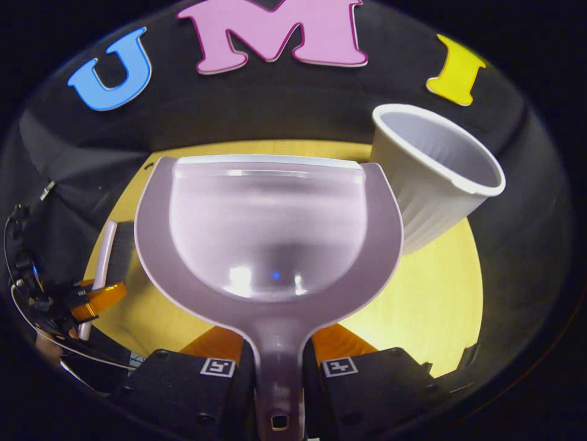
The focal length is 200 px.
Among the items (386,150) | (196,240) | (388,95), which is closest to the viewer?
(196,240)

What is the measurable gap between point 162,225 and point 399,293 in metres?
0.407

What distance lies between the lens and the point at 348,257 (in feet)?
0.497

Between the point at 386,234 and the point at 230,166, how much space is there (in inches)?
5.72

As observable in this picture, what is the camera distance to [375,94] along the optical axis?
1.094ft

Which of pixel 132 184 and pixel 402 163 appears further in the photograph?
pixel 132 184

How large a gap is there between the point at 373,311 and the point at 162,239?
36.3 centimetres

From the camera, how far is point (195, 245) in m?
0.142

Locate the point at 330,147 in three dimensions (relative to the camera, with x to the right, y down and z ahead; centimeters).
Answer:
(11.7, -25.4, 55.8)

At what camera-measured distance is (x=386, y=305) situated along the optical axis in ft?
1.037

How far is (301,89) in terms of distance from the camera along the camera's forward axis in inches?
13.79

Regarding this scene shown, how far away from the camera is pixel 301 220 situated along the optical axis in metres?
0.162

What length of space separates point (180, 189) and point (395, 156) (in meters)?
0.235

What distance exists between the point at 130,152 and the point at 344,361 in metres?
0.834

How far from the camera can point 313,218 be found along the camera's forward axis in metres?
0.163

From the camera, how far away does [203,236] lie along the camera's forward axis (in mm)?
147

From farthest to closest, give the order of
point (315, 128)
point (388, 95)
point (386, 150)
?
1. point (315, 128)
2. point (388, 95)
3. point (386, 150)

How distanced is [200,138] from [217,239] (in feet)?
1.854

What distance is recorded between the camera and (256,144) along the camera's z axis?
0.577 m

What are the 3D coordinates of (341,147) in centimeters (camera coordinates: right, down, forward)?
(15.2, -25.7, 55.8)

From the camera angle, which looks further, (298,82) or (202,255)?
(298,82)

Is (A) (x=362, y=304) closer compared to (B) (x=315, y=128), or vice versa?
(A) (x=362, y=304)

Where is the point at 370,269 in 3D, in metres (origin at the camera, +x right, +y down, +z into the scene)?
(0.055, 0.039, 0.128)
